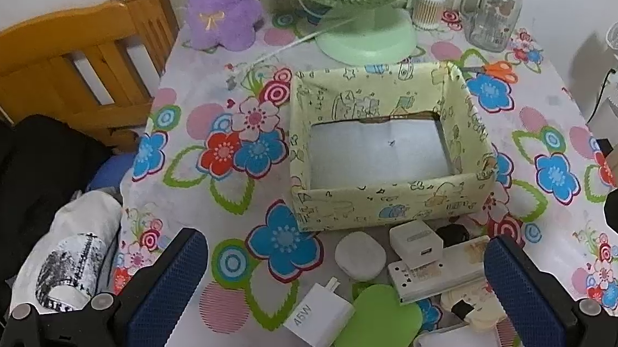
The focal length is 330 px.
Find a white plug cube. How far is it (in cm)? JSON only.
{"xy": [415, 239], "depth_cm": 31.8}
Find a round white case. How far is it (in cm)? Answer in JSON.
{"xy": [360, 255], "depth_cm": 32.9}
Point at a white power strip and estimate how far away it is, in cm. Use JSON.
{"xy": [436, 279], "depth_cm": 29.8}
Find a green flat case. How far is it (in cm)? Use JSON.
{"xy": [377, 327], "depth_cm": 29.2}
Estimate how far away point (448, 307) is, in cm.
28.8
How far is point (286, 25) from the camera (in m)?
0.58
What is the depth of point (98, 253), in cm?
44.5
